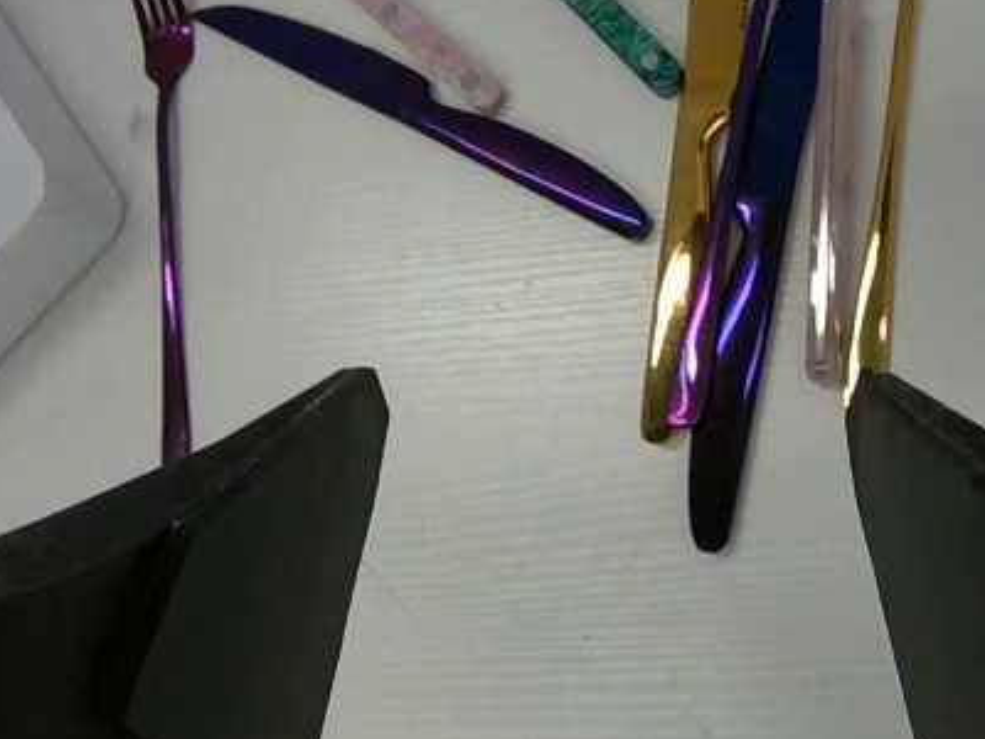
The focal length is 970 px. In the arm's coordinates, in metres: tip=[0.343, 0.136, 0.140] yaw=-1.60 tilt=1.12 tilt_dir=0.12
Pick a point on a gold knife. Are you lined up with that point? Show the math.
Gold knife: pixel (698, 89)
Where the gripper would land if lowered vertically: (761, 444)
Gap right in the image ≈ -0.015 m
Gap up in the image ≈ 0.109 m
Image right, in the arm's axes = (cos(yaw), sin(yaw)) = (cos(-1.60), sin(-1.60)) = (-0.029, -1.000)
Image up, in the arm's axes = (-sin(yaw), cos(yaw)) = (1.000, -0.029)
Move = gap right × image right + gap up × image up = -0.015 × (-0.029, -1.000) + 0.109 × (1.000, -0.029) = (0.109, 0.012) m
Target = tip + move = (0.343, 0.136) + (0.109, 0.012) = (0.452, 0.148) m
Length of the move = √(0.109² + 0.012²) = 0.110 m
Lined up (within 0.02 m)? 0.110 ≥ 0.02, so no
